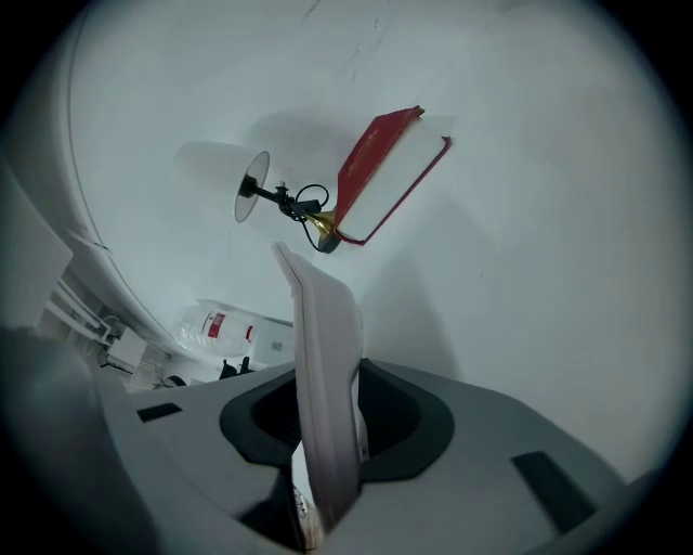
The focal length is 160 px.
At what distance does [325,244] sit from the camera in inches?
13.68

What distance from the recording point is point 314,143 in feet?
1.06

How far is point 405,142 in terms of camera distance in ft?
0.42

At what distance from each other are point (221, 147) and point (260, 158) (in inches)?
3.10

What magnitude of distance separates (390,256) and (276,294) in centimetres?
70.7

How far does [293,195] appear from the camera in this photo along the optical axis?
0.42 meters

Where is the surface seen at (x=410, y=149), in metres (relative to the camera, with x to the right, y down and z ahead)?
(0.065, -0.128, 0.133)

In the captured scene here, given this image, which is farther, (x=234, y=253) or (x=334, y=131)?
(x=234, y=253)

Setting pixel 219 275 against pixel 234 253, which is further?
pixel 219 275

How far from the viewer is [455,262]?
0.10 metres

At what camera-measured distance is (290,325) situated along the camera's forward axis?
39.10 inches

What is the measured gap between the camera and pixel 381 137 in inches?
6.88

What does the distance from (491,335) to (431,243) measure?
3.31 inches

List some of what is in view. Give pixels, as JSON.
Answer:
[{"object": "calculator", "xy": [315, 315]}]

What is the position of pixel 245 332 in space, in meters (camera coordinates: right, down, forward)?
(-0.594, 0.327, 0.846)

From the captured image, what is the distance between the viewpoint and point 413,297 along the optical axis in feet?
0.44

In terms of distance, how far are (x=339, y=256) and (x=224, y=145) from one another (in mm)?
311

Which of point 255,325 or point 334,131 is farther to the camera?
point 255,325
